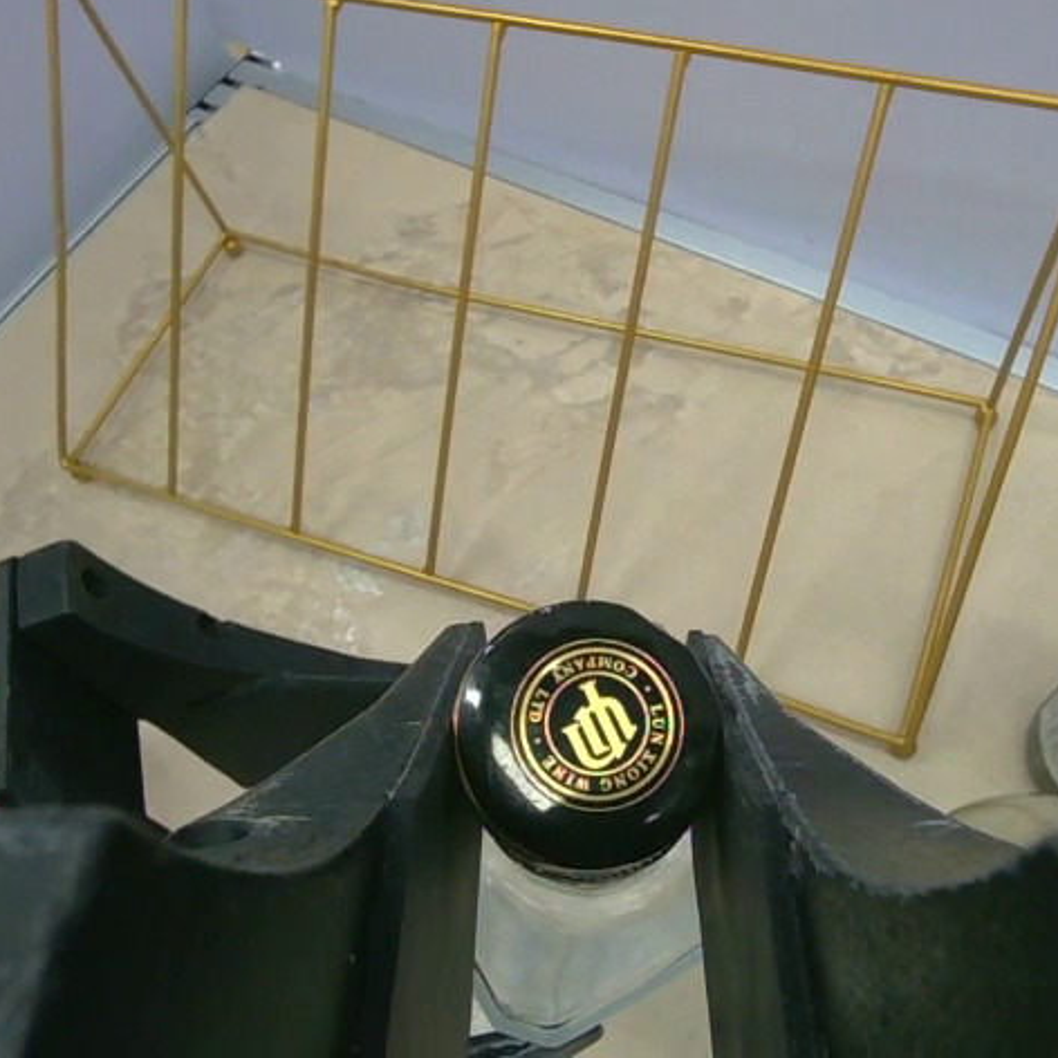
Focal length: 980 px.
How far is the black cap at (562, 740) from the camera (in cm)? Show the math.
Physical span ≈ 2.9 cm
Edge pixels: (456, 740), (718, 740)
Apparent span = 718 − 456 = 262 px
Distance from the camera = focal length × physical span / apparent span = 980 × 2.9 / 262 = 10.8 cm
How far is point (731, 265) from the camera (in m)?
0.61
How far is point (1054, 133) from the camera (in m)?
0.46
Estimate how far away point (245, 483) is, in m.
0.58
